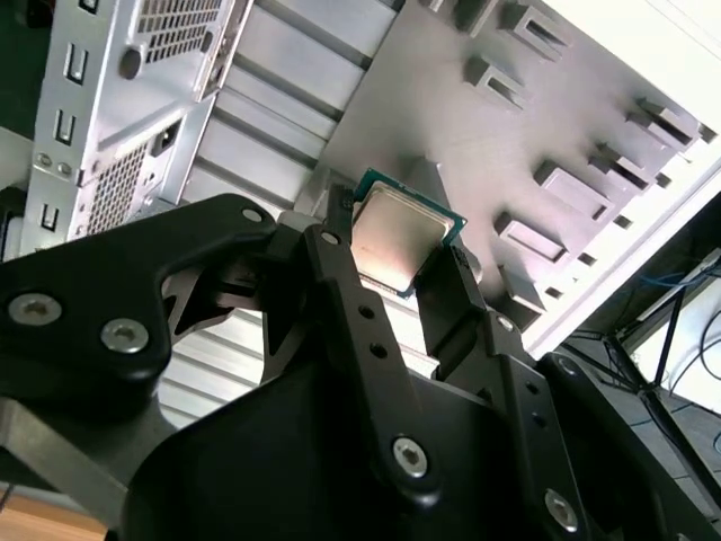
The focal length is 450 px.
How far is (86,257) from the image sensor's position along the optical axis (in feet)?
0.245

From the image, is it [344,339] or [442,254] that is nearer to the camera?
[344,339]

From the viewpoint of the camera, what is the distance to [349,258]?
10.9 cm

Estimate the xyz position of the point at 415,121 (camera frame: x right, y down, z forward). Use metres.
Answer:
(0.038, -0.101, 0.307)

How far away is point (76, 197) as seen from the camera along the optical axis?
160mm

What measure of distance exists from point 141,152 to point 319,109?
0.121m

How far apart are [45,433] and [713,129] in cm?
40.3

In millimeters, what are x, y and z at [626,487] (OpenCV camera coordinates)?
(53, 43, 87)

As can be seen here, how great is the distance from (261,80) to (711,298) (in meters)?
1.432

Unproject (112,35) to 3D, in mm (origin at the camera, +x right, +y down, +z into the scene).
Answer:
(-74, -70, 132)

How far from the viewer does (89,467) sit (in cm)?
5.9

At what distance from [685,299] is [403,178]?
50.64 inches

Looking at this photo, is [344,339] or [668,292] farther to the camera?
[668,292]

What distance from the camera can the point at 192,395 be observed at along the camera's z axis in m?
0.465

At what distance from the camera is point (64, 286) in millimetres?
68

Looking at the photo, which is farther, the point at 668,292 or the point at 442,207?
the point at 668,292

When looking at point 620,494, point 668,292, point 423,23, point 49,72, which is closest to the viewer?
point 620,494

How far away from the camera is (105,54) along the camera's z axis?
5.29 inches

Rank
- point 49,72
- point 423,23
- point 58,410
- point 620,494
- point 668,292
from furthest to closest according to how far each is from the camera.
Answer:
1. point 668,292
2. point 423,23
3. point 49,72
4. point 620,494
5. point 58,410

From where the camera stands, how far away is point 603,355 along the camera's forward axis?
4.574 ft

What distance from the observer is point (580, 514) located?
0.068m

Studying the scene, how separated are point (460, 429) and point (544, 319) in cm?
35.7

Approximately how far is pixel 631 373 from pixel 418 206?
1.325m
